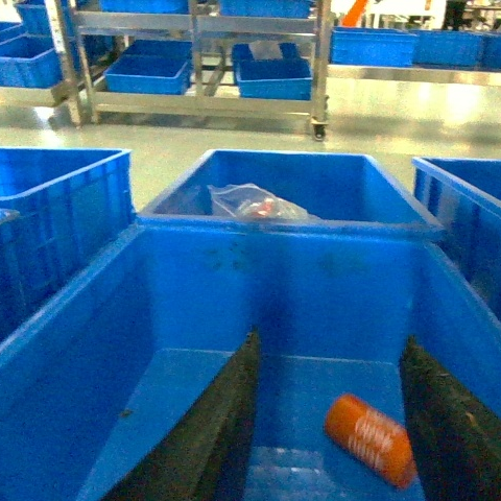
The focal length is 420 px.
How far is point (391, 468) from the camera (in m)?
0.33
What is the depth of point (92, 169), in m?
0.72
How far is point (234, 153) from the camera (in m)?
0.87
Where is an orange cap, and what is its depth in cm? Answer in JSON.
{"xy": [357, 427], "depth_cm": 35.4}
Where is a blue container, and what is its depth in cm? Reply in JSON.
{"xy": [69, 193], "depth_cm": 65.1}
